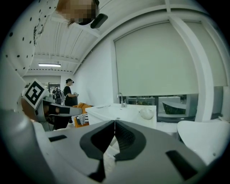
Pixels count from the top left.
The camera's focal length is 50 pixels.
the spot at pixel (103, 91) distance from viewpoint	1.29 metres.
farther item, the spot at pixel (109, 106) vs the spot at pixel (85, 47)	The spot at pixel (85, 47).
farther target (the spot at pixel (97, 51), the spot at pixel (108, 65))	The spot at pixel (97, 51).
